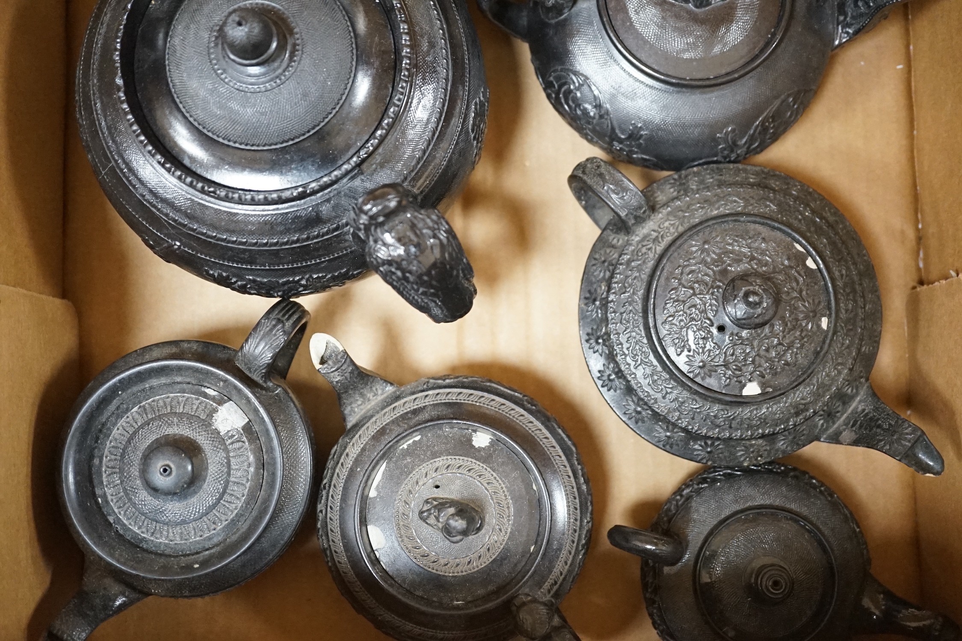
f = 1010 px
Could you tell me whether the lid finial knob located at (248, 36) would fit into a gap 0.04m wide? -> Yes.
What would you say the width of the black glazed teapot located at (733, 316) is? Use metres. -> 0.133m.
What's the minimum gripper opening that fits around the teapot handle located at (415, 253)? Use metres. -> 0.031m.
